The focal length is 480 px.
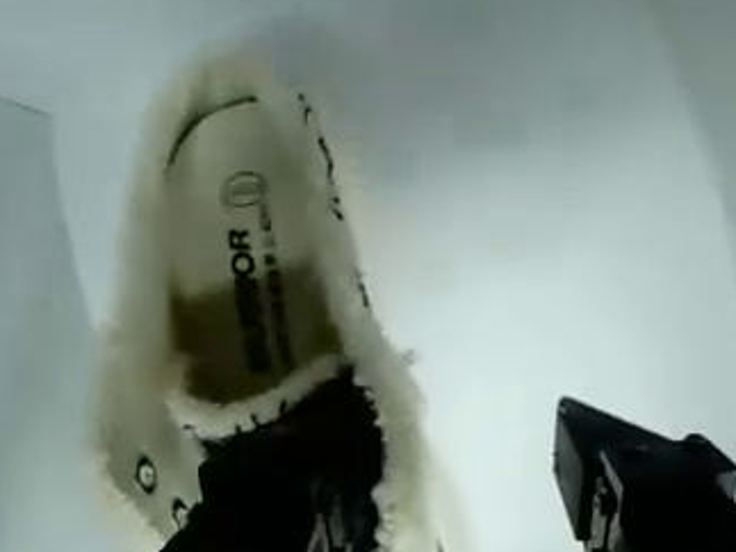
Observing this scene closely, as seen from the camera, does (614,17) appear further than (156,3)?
Yes

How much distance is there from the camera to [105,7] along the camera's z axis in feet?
0.46

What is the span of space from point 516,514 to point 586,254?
11.9 centimetres

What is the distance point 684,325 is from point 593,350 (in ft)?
0.15

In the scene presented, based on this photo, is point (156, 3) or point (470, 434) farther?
point (470, 434)

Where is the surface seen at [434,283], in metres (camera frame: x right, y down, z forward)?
(0.025, 0.003, 0.183)

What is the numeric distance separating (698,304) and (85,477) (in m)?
0.31

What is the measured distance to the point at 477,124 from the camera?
0.18 m

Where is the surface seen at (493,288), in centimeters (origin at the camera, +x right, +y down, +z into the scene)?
(4.8, 0.5, 18.2)

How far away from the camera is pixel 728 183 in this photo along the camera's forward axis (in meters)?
0.16

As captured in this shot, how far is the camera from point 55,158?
184 mm

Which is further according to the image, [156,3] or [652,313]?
[652,313]

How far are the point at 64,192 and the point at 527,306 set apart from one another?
0.21 m

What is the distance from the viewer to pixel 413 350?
18.4 centimetres

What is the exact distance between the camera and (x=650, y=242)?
0.18 meters

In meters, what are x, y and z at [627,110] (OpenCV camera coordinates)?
(0.108, -0.070, 0.174)

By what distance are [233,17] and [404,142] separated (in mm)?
92

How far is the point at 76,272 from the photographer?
0.620ft

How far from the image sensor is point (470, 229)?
0.18m

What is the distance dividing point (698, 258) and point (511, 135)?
10.2 cm

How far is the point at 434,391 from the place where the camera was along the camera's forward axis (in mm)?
186
